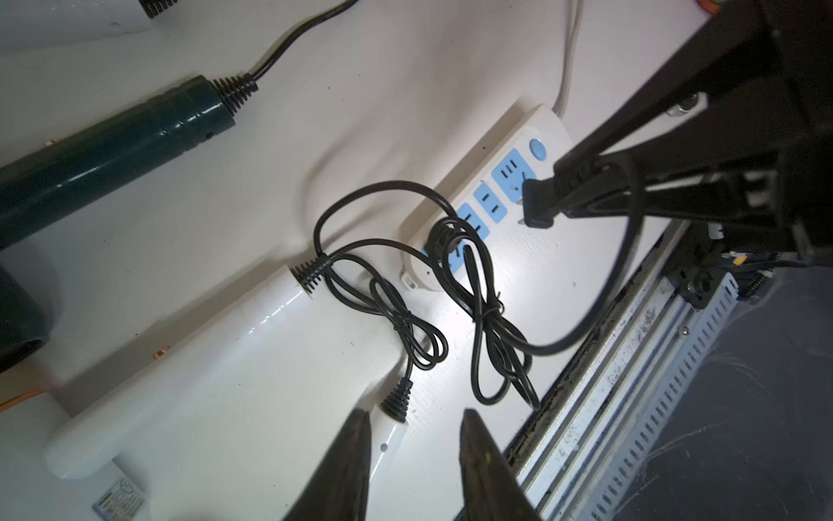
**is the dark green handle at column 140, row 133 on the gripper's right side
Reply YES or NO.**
NO

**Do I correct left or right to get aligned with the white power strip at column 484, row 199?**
Right

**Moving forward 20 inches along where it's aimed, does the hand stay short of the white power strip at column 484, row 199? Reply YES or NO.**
NO

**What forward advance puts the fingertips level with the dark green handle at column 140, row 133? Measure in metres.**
0.137 metres

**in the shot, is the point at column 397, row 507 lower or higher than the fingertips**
Lower

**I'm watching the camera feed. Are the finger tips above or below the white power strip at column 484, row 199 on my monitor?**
Below

